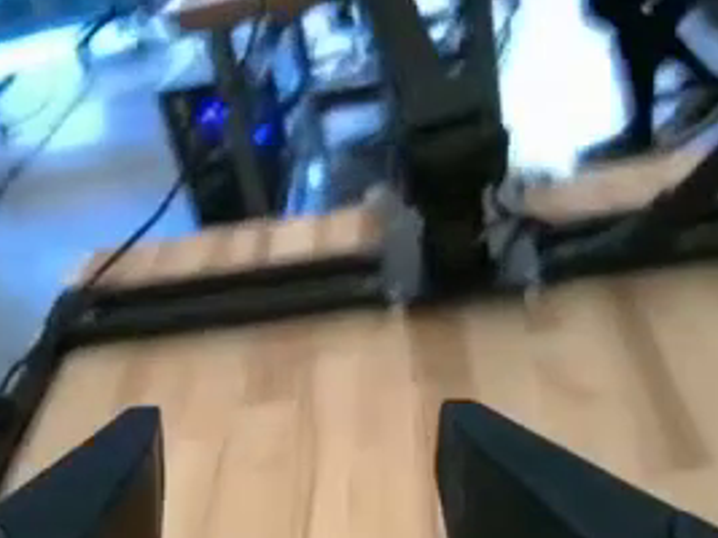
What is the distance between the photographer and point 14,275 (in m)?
2.88

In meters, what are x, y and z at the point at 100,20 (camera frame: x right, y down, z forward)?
(-1.420, -1.369, 4.670)

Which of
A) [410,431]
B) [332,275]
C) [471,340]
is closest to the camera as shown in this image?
[410,431]

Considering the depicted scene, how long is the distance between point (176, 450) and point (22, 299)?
2293 millimetres

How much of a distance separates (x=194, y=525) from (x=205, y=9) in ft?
5.23

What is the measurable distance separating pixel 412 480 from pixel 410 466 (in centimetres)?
1.4

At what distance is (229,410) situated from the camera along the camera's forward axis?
66.8 centimetres

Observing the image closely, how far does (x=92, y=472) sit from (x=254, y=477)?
53.5cm

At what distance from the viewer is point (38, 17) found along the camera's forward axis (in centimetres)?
462.9

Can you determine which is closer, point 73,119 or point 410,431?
point 410,431

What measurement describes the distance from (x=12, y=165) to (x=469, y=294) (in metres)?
3.56

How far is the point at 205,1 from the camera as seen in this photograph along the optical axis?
1.96 metres

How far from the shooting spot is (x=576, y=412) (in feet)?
1.99

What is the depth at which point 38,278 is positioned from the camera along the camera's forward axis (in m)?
2.83

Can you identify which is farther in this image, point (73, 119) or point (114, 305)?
point (73, 119)

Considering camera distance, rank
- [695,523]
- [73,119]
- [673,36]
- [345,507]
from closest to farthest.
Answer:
1. [695,523]
2. [345,507]
3. [673,36]
4. [73,119]

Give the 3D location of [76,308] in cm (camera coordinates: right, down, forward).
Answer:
(-27.2, 3.7, 80.9)

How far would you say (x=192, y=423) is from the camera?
659mm

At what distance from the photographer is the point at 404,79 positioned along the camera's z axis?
26.40 inches

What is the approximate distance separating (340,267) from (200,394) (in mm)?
181

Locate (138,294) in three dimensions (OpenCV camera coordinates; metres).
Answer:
(-0.213, 0.025, 0.821)

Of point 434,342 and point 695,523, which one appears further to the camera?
point 434,342

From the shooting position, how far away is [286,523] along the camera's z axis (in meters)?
0.56
